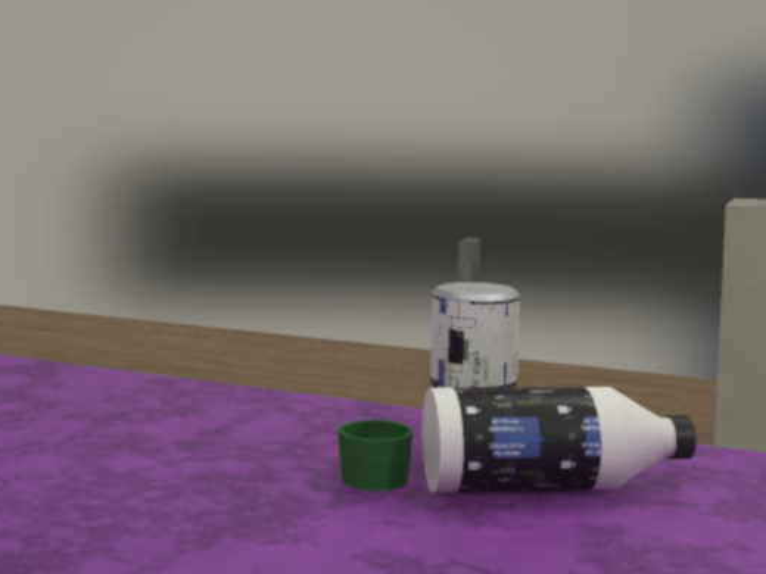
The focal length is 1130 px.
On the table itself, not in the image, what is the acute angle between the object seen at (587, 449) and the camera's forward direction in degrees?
82
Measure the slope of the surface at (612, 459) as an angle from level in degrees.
82
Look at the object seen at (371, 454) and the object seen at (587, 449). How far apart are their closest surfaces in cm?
0.9
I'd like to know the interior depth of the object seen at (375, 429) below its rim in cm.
3.4
